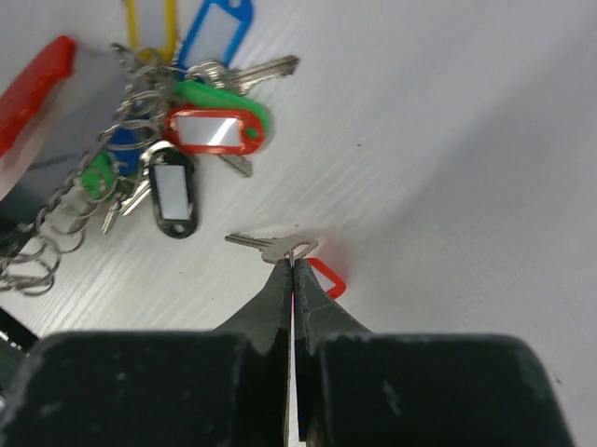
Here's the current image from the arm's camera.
- point (x=573, y=245) camera range (mm): 167
- point (x=460, y=122) camera range (mm): 160
- the small silver key near (x=275, y=245) camera range (mm): 188
- the red tag near (x=326, y=277) camera range (mm): 186
- point (x=448, y=129) camera range (mm): 162
- point (x=128, y=283) camera range (mm): 209
- depth to point (x=261, y=161) (mm): 178
